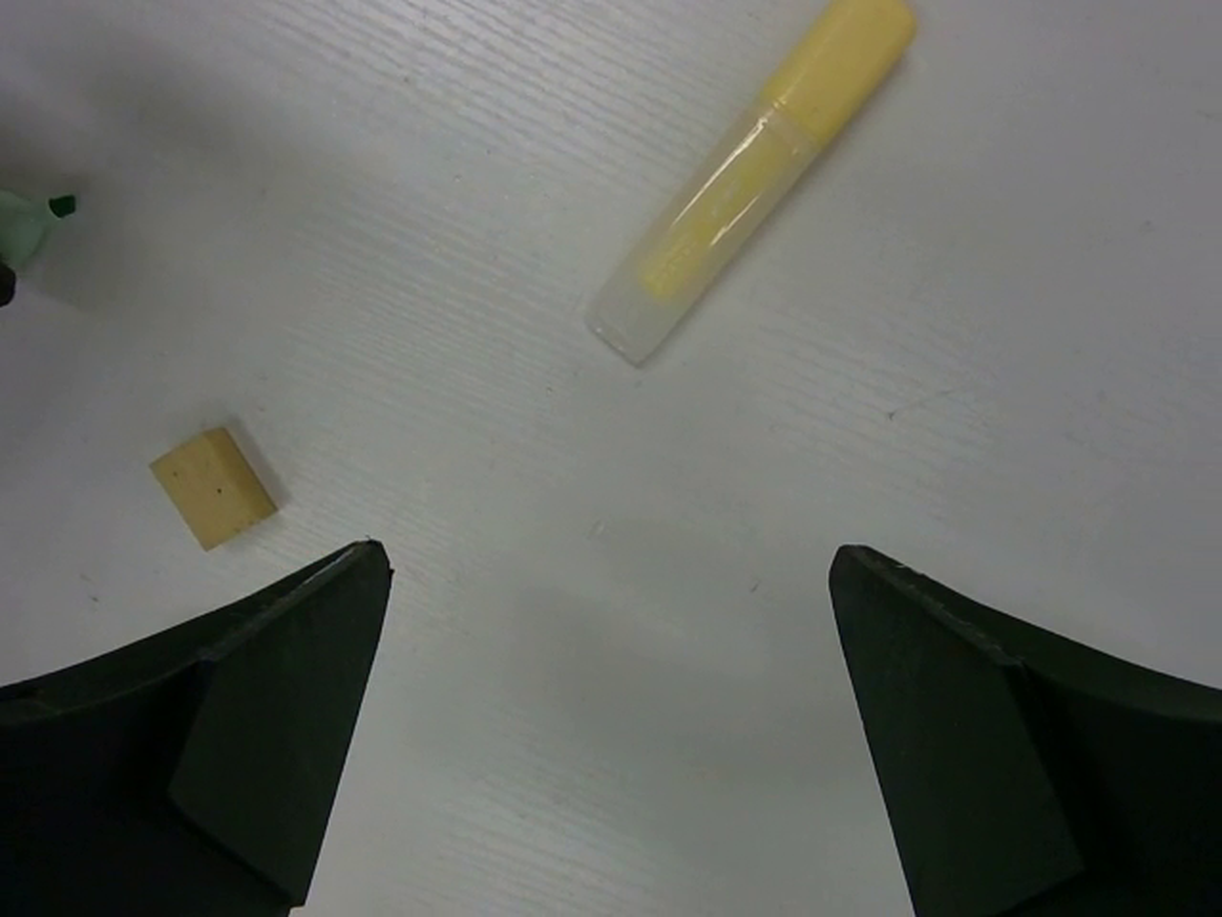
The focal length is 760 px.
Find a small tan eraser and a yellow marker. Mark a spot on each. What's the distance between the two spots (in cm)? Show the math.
Small tan eraser: pixel (218, 495), depth ≈ 22.7 cm
Yellow marker: pixel (850, 48), depth ≈ 19.4 cm
Offset in the image plane ≈ 21.6 cm
Depth offset = 22.7 - 19.4 = 3.3 cm
Total distance = sqrt(offset in the image plane^2 + depth offset^2) = sqrt(21.6^2 + 3.3^2) = 21.9 cm
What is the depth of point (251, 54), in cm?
21.4
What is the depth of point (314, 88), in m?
0.21
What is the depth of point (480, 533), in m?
0.24
